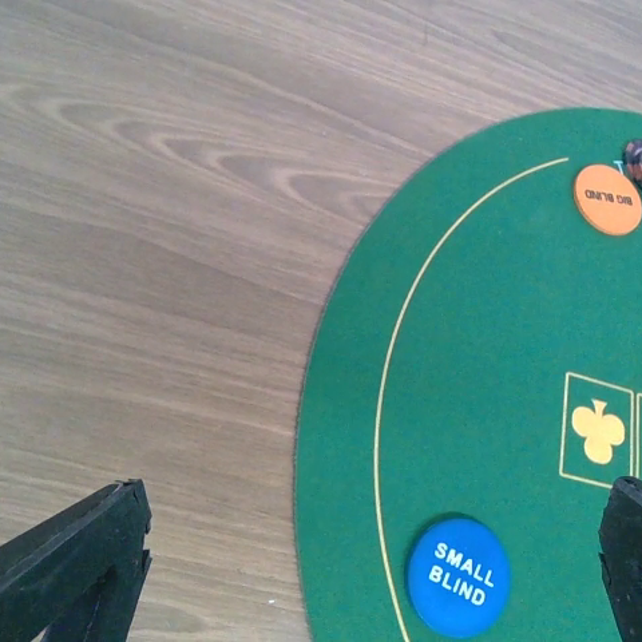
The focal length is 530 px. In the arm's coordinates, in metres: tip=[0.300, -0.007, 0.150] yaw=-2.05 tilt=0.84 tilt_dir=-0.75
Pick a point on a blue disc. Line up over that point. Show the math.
Blue disc: pixel (459, 577)
Where the gripper would land: (277, 520)
Error right in the image ~ 0.079 m
Error up in the image ~ -0.024 m
Image right, in the arm's axes = (cos(yaw), sin(yaw)) = (cos(-2.05), sin(-2.05)) = (-0.461, -0.887)
Image up, in the arm's axes = (-sin(yaw), cos(yaw)) = (0.887, -0.461)
Move = error right * image right + error up * image up = 0.079 * (-0.461, -0.887) + (-0.024) * (0.887, -0.461) = (-0.058, -0.059) m
New position = tip + move = (0.300, -0.007) + (-0.058, -0.059) = (0.242, -0.066) m
Distance to move = sqrt((-0.058)**2 + (-0.059)**2) = 0.083 m
Lined up before moving (within 0.02 m)? 0.083 >= 0.02, so no
